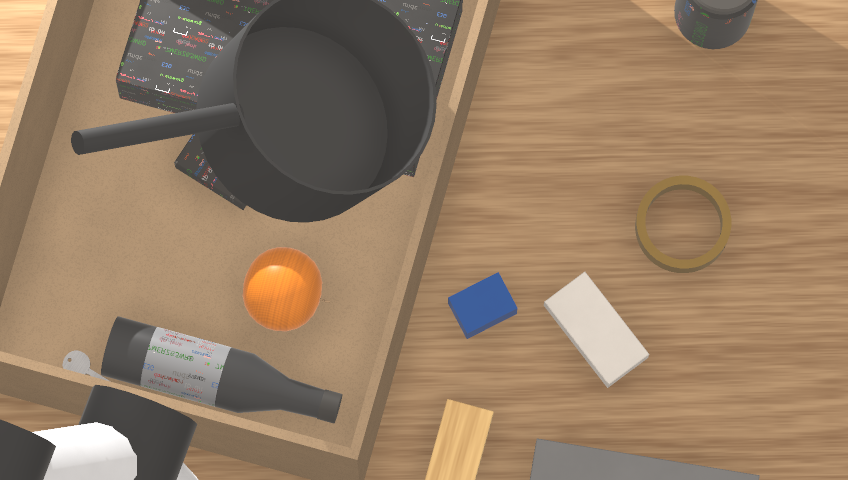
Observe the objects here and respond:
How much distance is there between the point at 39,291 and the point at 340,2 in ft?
1.482

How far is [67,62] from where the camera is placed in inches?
152.22

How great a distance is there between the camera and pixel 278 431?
3621mm

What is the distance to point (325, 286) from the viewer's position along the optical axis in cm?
387.0

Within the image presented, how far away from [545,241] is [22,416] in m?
0.542

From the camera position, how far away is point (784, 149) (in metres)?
3.903

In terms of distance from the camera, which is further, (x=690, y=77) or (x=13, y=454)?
(x=690, y=77)

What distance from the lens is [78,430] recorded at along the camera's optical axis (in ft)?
11.340

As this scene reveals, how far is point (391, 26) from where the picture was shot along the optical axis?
12.046 feet

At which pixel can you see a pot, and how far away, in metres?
(304, 109), 3.721 metres

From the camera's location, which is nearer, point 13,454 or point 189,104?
point 13,454

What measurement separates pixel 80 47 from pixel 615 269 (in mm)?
577

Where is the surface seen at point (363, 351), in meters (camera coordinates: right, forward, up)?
(-0.059, 3.857, -0.109)

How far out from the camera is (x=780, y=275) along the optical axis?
3.877 meters

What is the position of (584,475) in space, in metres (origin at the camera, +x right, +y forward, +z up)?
(0.155, 3.791, -0.227)

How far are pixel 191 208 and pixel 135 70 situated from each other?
0.183 m

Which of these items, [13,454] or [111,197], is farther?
[111,197]

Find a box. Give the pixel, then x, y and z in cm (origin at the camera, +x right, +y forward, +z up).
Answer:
(596,329), at (16.9, 384.3, -8.8)

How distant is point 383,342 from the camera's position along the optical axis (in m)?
3.639
